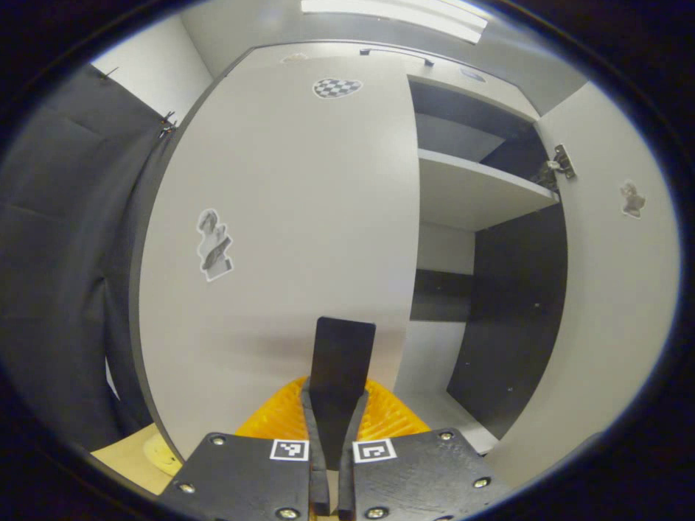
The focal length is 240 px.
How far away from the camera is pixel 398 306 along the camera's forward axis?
168mm

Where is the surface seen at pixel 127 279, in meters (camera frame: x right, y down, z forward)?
(-0.219, 0.020, 0.158)

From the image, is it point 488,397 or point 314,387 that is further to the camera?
point 488,397

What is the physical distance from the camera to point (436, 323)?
1.439 ft

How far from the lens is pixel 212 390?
153 millimetres

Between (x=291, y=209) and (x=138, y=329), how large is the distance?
0.203 meters

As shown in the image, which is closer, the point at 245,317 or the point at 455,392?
the point at 245,317

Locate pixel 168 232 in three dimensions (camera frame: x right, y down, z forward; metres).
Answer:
(-0.159, -0.030, 0.165)

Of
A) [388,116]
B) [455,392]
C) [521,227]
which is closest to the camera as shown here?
[388,116]

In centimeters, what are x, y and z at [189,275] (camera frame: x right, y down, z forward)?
(-13.0, 1.4, 16.3)

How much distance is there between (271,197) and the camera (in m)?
0.172

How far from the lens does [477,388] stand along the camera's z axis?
350 millimetres

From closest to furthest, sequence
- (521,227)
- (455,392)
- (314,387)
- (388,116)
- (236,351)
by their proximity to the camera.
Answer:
(314,387), (236,351), (388,116), (521,227), (455,392)

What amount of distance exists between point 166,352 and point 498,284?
0.490 m

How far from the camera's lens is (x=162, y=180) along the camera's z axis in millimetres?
170

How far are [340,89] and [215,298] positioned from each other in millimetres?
263

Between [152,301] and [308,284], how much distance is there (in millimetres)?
152

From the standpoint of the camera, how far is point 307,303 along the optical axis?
16.5 centimetres

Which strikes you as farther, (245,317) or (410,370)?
(410,370)

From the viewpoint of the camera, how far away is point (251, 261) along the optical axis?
0.166m

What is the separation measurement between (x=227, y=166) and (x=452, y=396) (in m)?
0.624

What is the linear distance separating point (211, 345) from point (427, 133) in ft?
1.536

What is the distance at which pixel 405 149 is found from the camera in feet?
0.597
